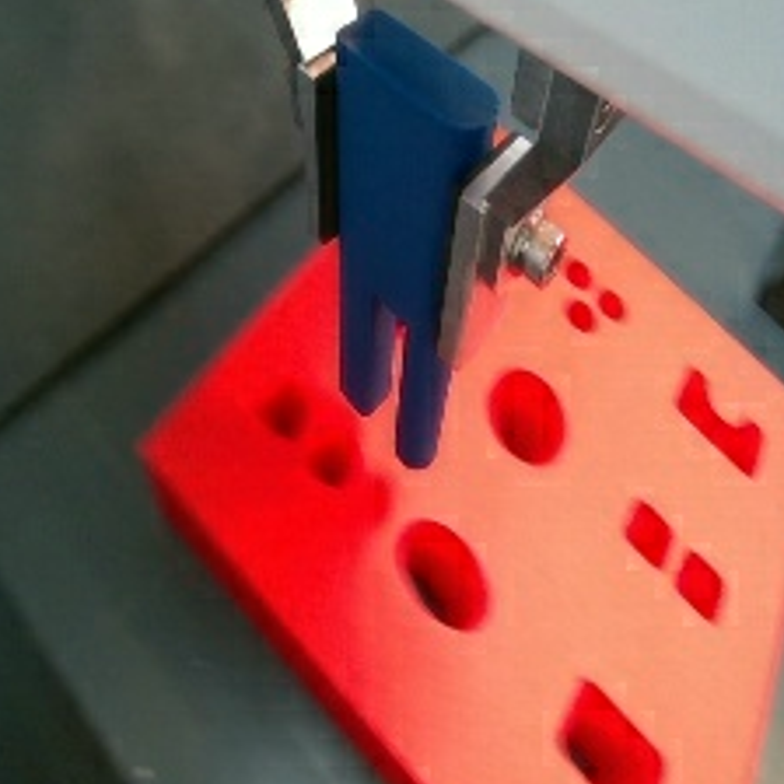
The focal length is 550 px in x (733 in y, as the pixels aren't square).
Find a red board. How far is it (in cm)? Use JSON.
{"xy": [582, 610], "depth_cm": 21.1}
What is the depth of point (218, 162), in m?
0.293
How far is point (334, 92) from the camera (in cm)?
12.6
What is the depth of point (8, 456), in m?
0.241
